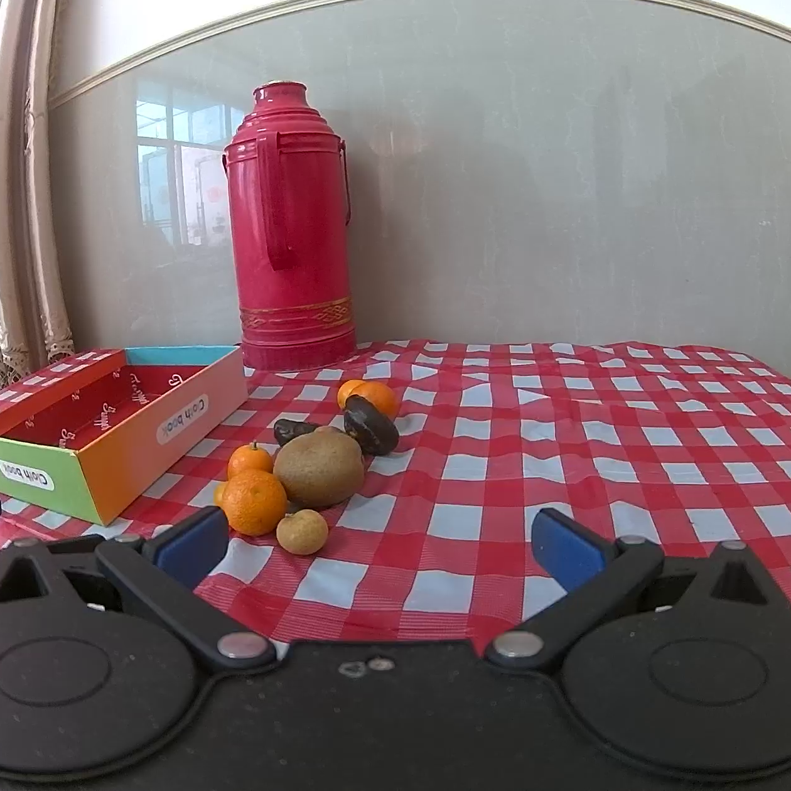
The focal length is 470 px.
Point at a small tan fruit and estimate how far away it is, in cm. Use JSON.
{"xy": [301, 531], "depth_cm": 23.9}
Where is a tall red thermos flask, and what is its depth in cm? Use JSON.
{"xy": [290, 226], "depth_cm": 49.4}
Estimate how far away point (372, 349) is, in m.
0.606
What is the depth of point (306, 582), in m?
0.225
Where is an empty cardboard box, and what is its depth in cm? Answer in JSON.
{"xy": [99, 478], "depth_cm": 26.5}
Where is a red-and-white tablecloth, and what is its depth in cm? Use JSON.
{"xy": [614, 452], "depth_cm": 32.3}
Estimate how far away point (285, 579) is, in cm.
22.8
